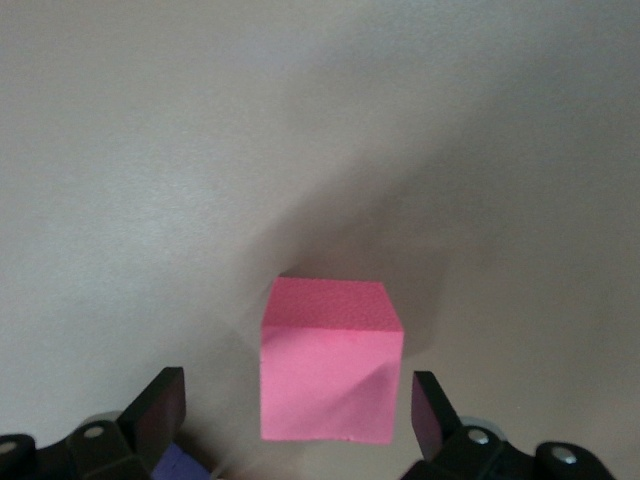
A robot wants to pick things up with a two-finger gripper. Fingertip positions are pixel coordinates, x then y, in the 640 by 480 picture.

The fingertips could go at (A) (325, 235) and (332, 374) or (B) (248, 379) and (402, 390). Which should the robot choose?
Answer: B

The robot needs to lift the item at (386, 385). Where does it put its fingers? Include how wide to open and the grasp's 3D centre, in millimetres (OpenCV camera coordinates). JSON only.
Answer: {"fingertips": [[247, 349], [408, 351]], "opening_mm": 82, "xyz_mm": [3, 54, 198]}

